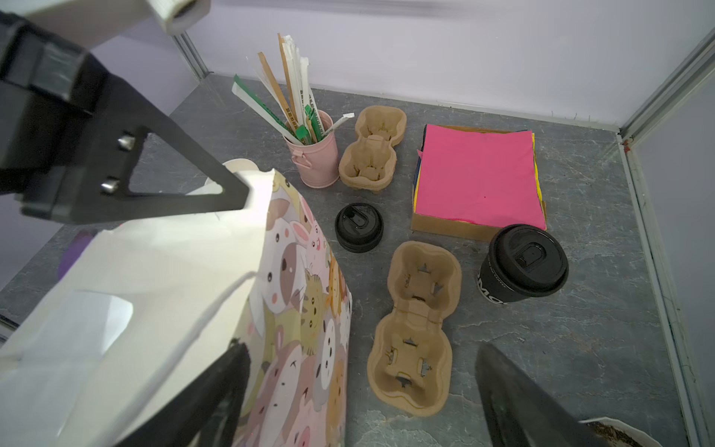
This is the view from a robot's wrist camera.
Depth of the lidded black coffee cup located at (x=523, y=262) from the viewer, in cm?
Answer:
About 30.9cm
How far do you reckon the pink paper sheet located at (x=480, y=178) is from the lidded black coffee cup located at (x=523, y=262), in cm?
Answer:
About 19.3cm
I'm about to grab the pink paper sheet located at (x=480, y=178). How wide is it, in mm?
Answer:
About 200mm
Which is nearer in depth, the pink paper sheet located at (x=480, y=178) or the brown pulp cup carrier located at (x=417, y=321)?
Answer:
The brown pulp cup carrier
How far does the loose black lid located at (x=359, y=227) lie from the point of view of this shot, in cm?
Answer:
About 44.7cm
